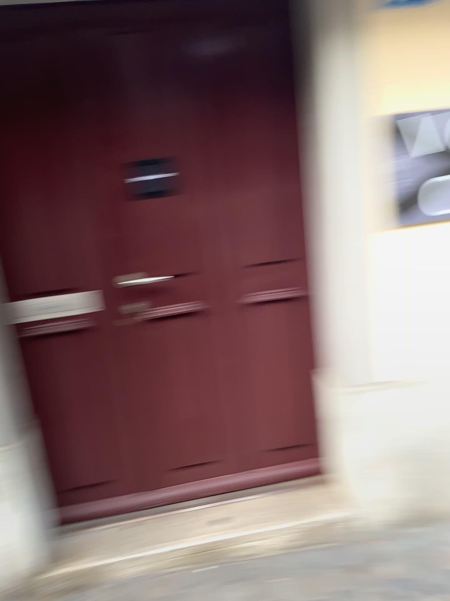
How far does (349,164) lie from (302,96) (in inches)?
11.4

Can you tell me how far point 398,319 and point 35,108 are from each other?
1513 mm

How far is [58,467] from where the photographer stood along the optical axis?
2.01m

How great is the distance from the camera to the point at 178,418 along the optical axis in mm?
2062

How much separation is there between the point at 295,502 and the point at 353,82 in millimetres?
1598

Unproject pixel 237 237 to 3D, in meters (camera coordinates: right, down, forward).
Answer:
(0.04, -0.24, 1.95)

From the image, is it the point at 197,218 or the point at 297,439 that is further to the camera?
the point at 297,439

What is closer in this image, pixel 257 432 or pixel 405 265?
pixel 405 265

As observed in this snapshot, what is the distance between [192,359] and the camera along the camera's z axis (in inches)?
79.6

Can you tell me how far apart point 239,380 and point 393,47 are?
1356 millimetres

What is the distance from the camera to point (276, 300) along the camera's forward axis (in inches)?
80.0

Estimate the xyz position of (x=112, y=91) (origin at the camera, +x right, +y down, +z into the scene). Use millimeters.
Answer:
(-399, -727, 1758)

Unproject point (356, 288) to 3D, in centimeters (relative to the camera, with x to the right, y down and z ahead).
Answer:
(48, -4, 185)

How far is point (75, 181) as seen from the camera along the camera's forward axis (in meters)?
1.80

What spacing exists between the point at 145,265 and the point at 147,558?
1.11 m

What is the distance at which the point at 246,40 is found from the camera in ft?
5.92

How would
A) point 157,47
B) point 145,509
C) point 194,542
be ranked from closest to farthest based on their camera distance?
1. point 157,47
2. point 194,542
3. point 145,509

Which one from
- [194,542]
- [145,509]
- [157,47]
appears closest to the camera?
[157,47]

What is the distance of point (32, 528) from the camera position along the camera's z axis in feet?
6.11

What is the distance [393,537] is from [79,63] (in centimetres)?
214

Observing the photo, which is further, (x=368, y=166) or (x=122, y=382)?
(x=122, y=382)

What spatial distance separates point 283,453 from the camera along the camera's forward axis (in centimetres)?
219

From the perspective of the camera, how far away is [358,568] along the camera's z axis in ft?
6.13
